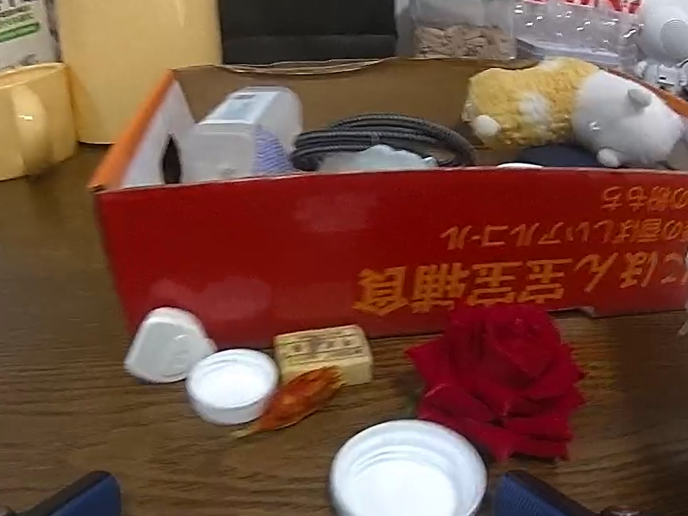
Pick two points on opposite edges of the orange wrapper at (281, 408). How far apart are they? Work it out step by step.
True span ≈ 3.8 cm
Edge pixels: (242, 433), (340, 372)
Apparent span = √((340 - 242)² + (433 - 372)²) = 115 px
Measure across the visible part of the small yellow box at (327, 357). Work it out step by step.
True span ≈ 3.3 cm
Edge pixels: (277, 363), (371, 353)
Apparent span = √((371 - 277)² + (363 - 353)²) = 95 px
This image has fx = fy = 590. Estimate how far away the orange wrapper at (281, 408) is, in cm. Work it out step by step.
Depth = focal length · true span / apparent span = 590 · 3.8 / 115 = 19.5 cm
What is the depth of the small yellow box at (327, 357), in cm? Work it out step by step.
Depth = focal length · true span / apparent span = 590 · 3.3 / 95 = 20.5 cm
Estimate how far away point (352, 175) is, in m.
0.18
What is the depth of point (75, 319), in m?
0.25
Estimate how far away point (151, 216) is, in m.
0.18
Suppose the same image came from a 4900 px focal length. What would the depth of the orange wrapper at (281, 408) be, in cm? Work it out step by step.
Depth = focal length · true span / apparent span = 4900 · 3.8 / 115 = 161.9 cm
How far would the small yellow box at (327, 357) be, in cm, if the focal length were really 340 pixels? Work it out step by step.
Depth = focal length · true span / apparent span = 340 · 3.3 / 95 = 11.8 cm
